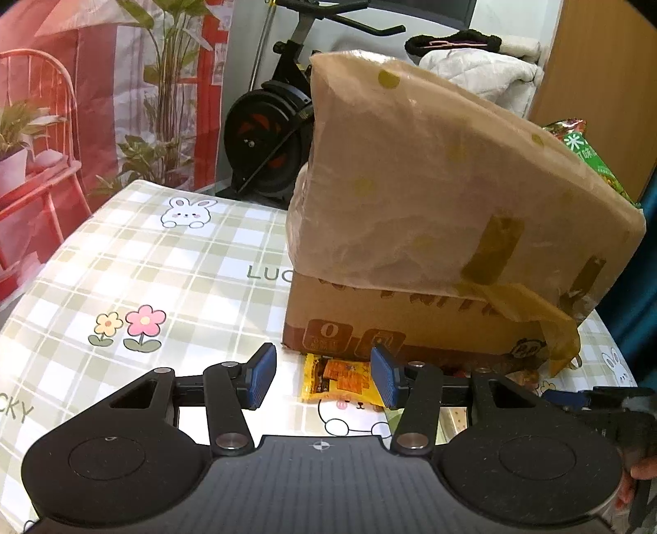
Between point (481, 78) and point (307, 427), the one lying at greater depth is point (481, 78).
The distance from the camera to point (199, 344) is 0.265 meters.
distance from point (199, 344) to point (299, 378) is roughly 0.098 meters
Between point (210, 299) and point (83, 373), the greater distance from the camera belongs to point (210, 299).
